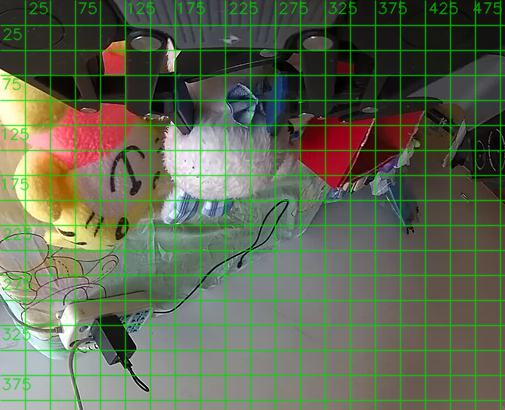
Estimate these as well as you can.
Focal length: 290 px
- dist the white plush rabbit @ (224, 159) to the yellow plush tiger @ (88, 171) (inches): 3.9
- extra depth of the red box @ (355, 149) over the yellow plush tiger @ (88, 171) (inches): 6.5
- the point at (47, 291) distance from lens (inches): 11.7
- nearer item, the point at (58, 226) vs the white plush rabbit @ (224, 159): white plush rabbit @ (224, 159)
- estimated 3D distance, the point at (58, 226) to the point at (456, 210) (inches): 71.8
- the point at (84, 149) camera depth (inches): 6.3
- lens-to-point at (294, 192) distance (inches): 24.8
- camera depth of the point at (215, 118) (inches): 5.3
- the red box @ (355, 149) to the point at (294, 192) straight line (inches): 11.8
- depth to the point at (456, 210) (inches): 55.7
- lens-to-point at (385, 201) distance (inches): 44.8
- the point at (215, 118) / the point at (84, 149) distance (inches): 3.5
